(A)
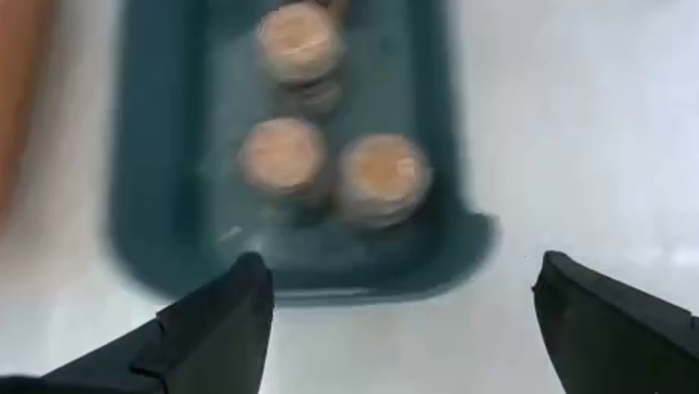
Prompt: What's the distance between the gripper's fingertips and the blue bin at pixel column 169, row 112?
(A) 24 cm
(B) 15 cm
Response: B

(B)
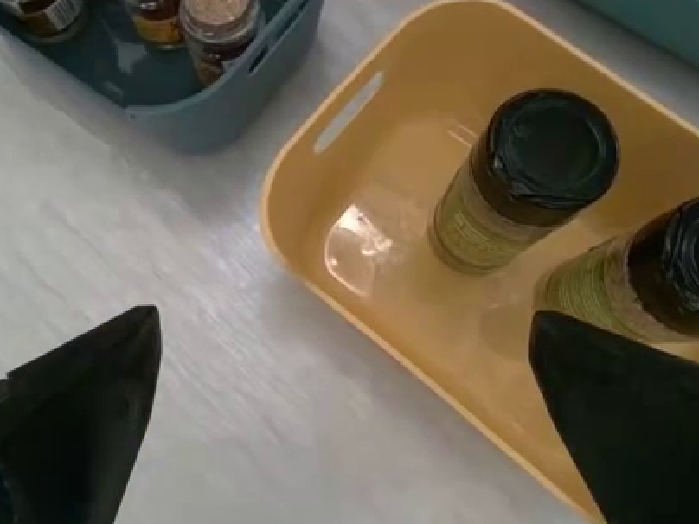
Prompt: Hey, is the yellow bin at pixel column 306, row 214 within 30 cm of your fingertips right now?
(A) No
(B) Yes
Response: B

